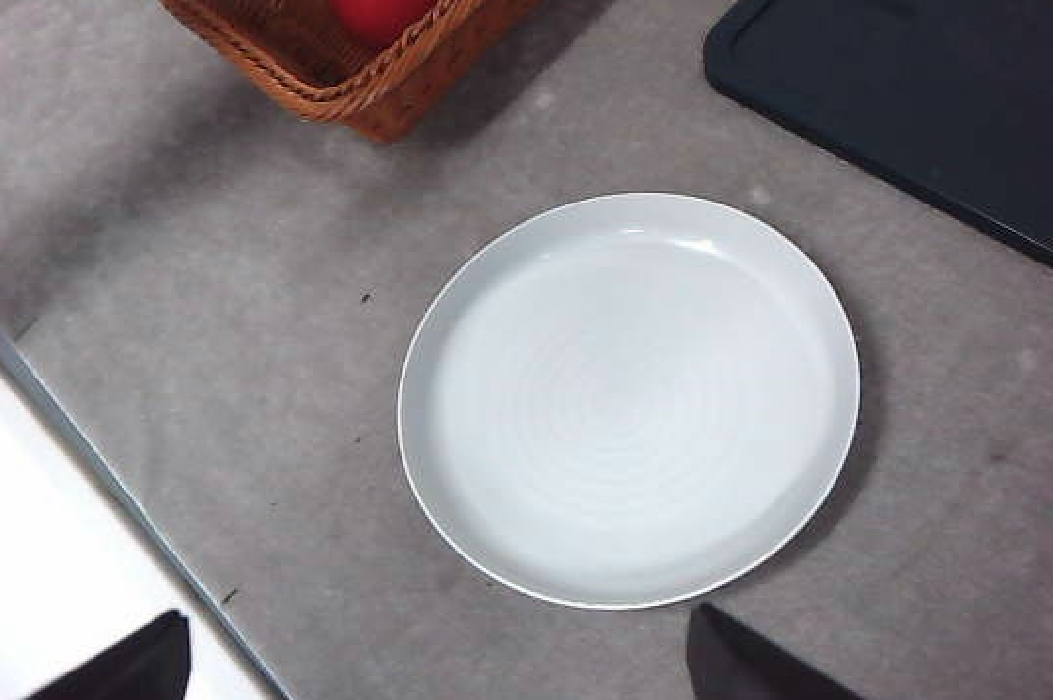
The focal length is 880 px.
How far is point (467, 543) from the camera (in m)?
0.36
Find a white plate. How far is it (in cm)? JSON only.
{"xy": [630, 402], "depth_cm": 37.2}
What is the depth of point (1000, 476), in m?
0.32
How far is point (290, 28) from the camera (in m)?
0.54
